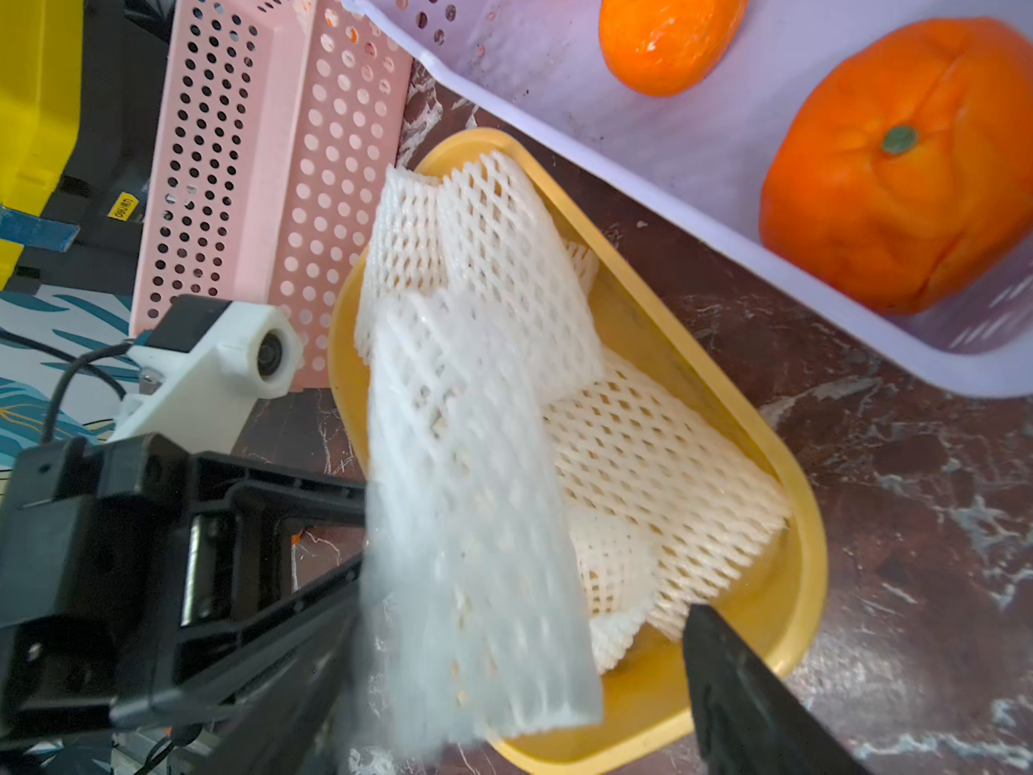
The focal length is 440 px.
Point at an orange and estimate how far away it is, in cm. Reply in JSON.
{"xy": [668, 26], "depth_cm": 18.4}
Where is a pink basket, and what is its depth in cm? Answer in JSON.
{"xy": [299, 144], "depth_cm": 27.6}
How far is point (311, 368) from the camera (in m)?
0.31
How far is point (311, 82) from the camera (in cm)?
27.5
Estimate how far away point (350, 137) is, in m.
0.30
